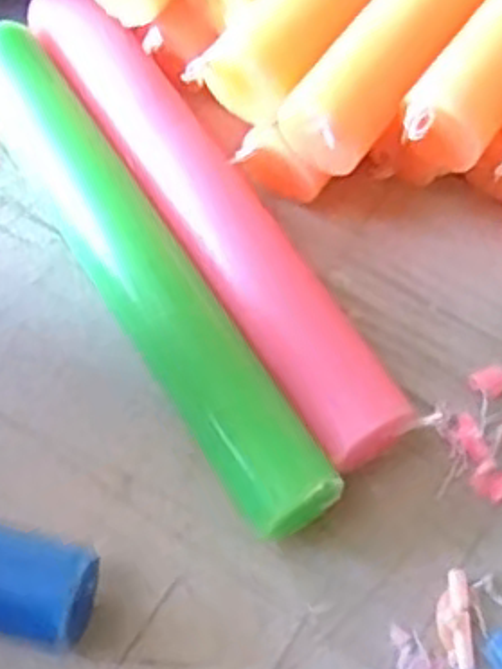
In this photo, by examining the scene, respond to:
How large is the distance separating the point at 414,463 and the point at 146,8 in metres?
0.17

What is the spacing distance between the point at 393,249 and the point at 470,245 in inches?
1.01

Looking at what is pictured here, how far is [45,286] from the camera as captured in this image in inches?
13.24

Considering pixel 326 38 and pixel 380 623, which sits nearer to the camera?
pixel 380 623

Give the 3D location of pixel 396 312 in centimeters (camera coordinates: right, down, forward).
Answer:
(4.7, -0.7, 32.7)

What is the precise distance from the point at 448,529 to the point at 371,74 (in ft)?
0.45

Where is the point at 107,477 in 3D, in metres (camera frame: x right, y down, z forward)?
(-0.043, 0.043, 0.308)

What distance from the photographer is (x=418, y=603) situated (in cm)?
28.2

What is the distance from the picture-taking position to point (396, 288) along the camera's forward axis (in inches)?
12.99

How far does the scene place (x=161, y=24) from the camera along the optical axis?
0.35 m

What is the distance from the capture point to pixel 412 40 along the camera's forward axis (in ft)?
1.03

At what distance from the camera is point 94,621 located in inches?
11.31

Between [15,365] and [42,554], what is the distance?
73 mm

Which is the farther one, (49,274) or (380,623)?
(49,274)

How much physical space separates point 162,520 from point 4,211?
0.12 meters

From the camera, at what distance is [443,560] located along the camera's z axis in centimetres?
28.7

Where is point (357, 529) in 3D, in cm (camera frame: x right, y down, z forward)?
(3.1, 5.7, 29.3)

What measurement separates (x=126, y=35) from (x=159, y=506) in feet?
0.53

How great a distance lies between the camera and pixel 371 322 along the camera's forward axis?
0.33m

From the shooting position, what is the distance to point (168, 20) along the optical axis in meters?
0.35
